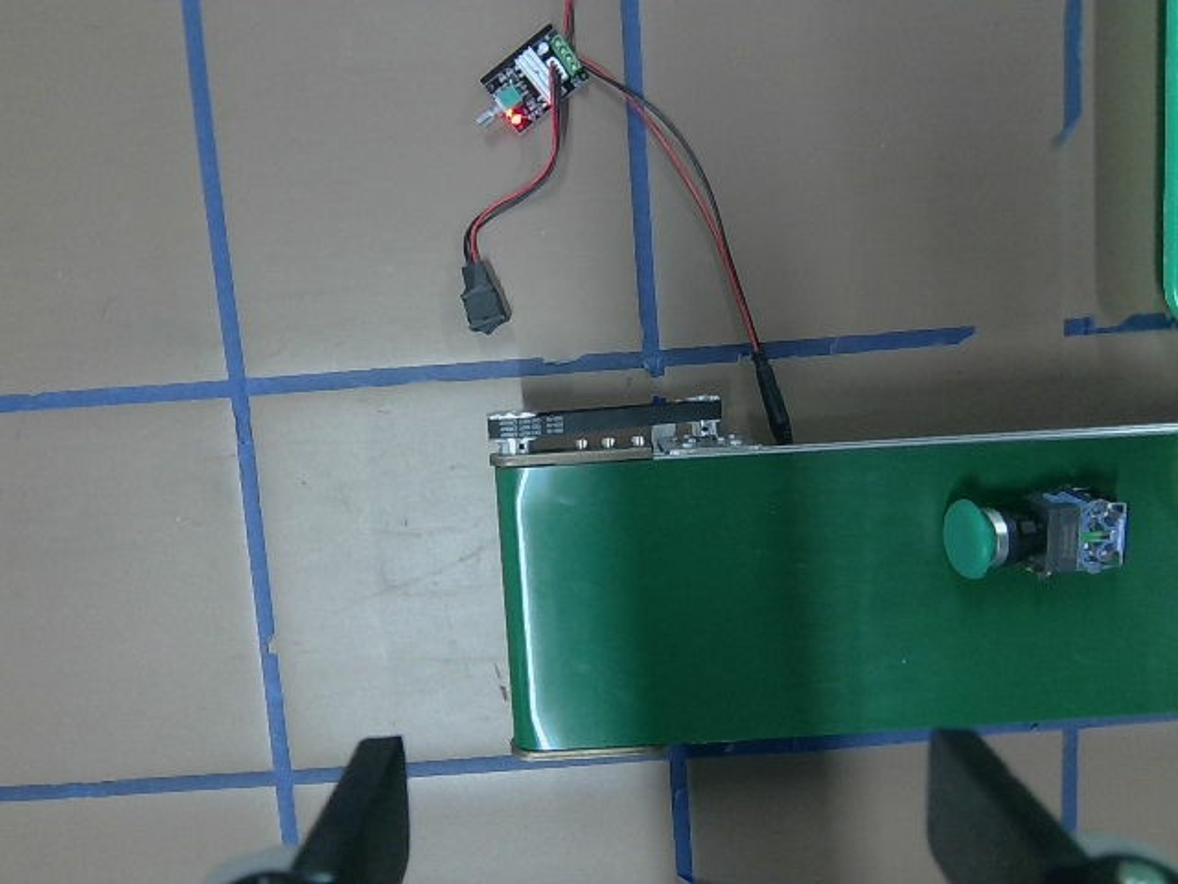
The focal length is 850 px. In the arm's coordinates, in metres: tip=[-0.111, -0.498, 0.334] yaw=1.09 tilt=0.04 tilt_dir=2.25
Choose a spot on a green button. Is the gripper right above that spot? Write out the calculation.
Green button: at (970, 538)
Going straight down, the gripper lands at: (615, 518)
Gap right in the image ≈ 0.171 m
Gap up in the image ≈ -0.011 m
Image right, in the arm's axes = (cos(yaw), sin(yaw)) = (cos(1.09), sin(1.09)) = (0.462, 0.887)
Image up, in the arm's axes = (-sin(yaw), cos(yaw)) = (-0.887, 0.462)
Move = gap right × image right + gap up × image up = 0.171 × (0.462, 0.887) + (-0.011) × (-0.887, 0.462) = (0.089, 0.147) m
Target = tip + move = (-0.111, -0.498) + (0.089, 0.147) = (-0.022, -0.351) m
Distance to move = √(0.089² + 0.147²) = 0.172 m
Lined up (within 0.02 m)? 0.172 ≥ 0.02, so no
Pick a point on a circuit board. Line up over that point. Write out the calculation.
Circuit board: at (518, 81)
Going straight down, the gripper lands at: (615, 518)
Gap right in the image ≈ -0.048 m
Gap up in the image ≈ 0.232 m
Image right, in the arm's axes = (cos(yaw), sin(yaw)) = (cos(1.09), sin(1.09)) = (0.462, 0.887)
Image up, in the arm's axes = (-sin(yaw), cos(yaw)) = (-0.887, 0.462)
Move = gap right × image right + gap up × image up = -0.048 × (0.462, 0.887) + 0.232 × (-0.887, 0.462) = (-0.228, 0.065) m
Target = tip + move = (-0.111, -0.498) + (-0.228, 0.065) = (-0.339, -0.433) m
Distance to move = √((-0.228)² + 0.065²) = 0.237 m
Lined up before the move (within 0.02 m)? 0.237 ≥ 0.02, so no
